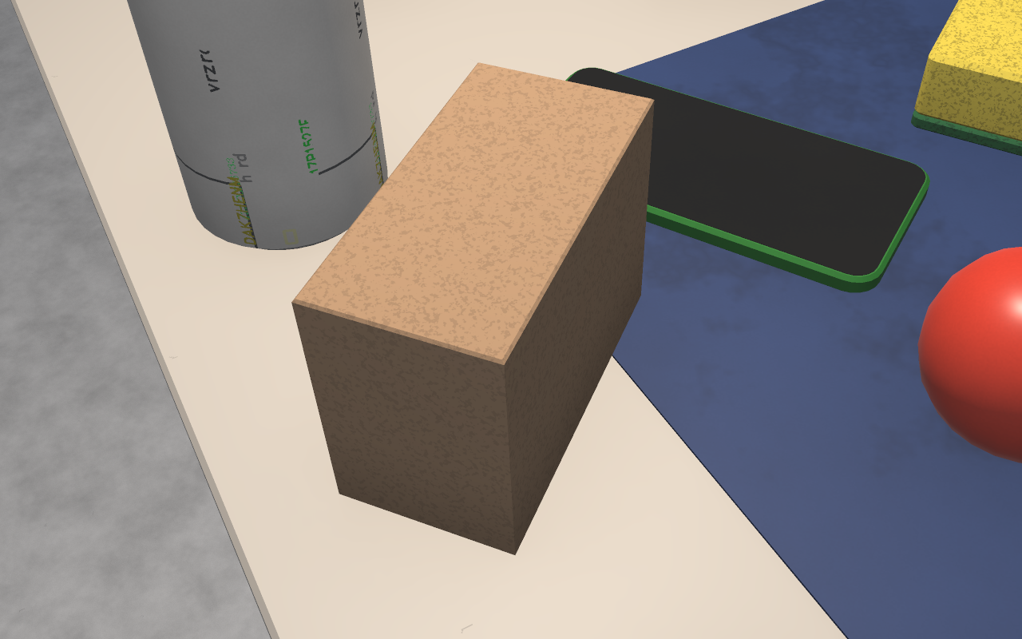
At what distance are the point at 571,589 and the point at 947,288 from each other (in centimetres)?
14.4

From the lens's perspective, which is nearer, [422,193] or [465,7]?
[422,193]

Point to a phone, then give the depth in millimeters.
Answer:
(773, 188), 430 millimeters

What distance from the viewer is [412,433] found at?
0.306 m

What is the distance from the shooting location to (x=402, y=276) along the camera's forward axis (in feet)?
0.952

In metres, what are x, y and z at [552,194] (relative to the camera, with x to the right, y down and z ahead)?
(0.012, -0.035, 0.311)

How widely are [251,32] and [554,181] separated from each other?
0.378 feet

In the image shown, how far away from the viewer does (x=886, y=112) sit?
47.5 centimetres

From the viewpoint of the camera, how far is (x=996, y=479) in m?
0.343

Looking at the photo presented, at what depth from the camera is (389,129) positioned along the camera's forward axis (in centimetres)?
48.0

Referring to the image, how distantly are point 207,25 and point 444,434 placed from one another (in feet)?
0.508

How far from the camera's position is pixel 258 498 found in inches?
13.73

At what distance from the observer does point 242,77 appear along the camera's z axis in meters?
0.366

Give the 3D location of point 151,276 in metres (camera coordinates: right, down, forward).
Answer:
(-0.135, -0.016, 0.421)

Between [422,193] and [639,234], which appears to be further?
[639,234]

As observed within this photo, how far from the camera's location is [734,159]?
44.3 cm

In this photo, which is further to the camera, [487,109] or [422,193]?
[487,109]
